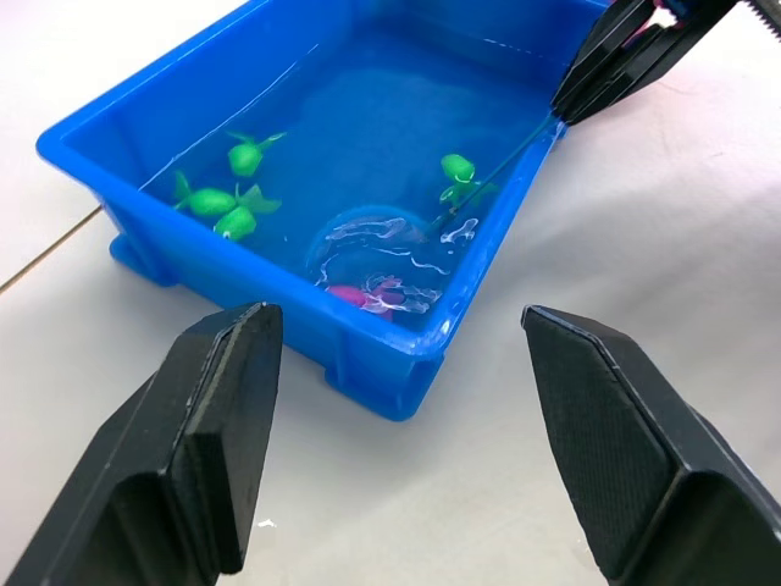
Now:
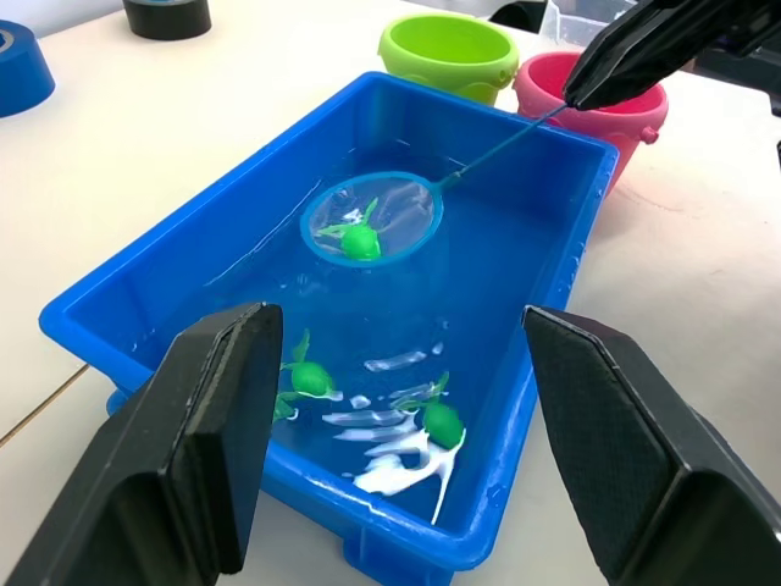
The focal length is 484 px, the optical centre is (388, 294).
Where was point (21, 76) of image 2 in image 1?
out of view
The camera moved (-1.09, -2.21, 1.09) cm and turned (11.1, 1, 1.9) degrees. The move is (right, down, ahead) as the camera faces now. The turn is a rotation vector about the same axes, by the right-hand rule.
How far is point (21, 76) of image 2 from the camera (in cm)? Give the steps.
In image 1: out of view, so can't triangulate
Depth by eye ≈ 41.4 cm
